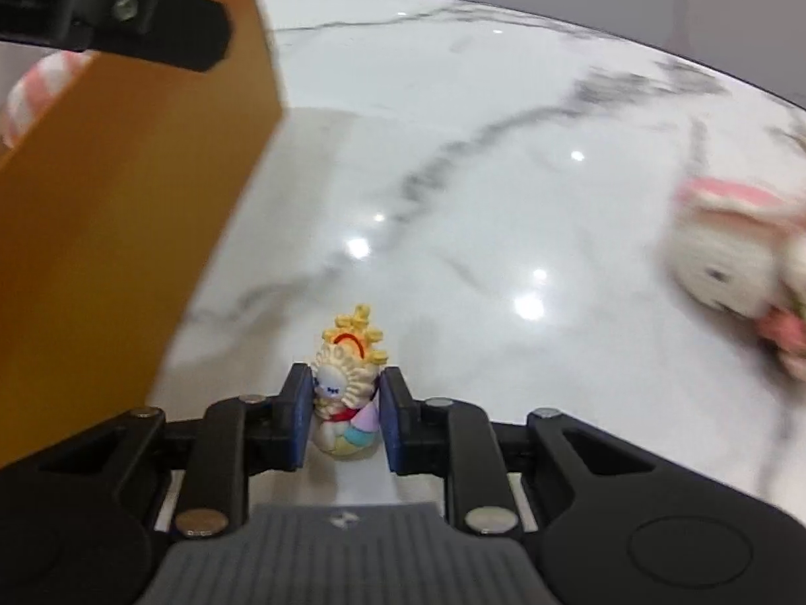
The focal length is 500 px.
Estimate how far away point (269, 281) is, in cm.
21.8
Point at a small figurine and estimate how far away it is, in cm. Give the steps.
Position in the image: (346, 366)
Edges: (336, 457), (356, 306)
Size in the image = sqrt((356 - 336)^2 + (457 - 306)^2) = 152 px
Real size: about 4.7 cm
Distance = focal length * real size / size in the image = 500 * 4.7 / 152 = 15.5 cm
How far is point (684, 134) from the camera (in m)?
0.241
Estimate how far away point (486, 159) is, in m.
0.246
